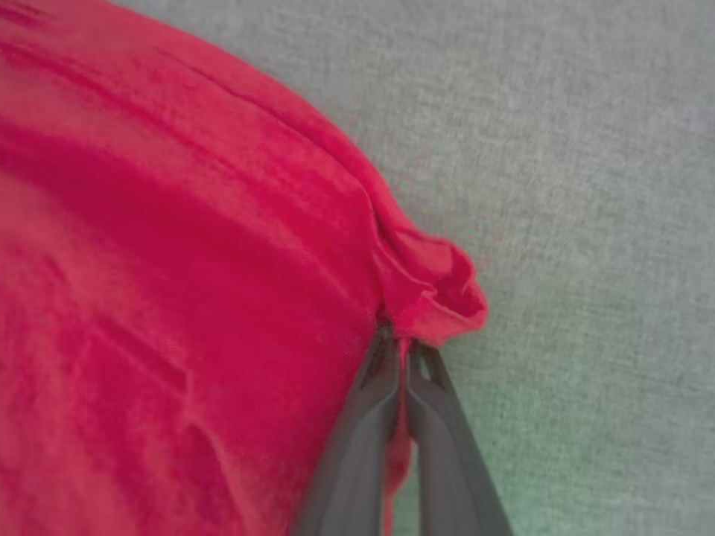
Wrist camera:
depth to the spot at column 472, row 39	11.1cm
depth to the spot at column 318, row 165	10.1cm
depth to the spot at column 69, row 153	9.8cm
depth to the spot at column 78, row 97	10.1cm
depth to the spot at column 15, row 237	9.6cm
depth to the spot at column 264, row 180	10.1cm
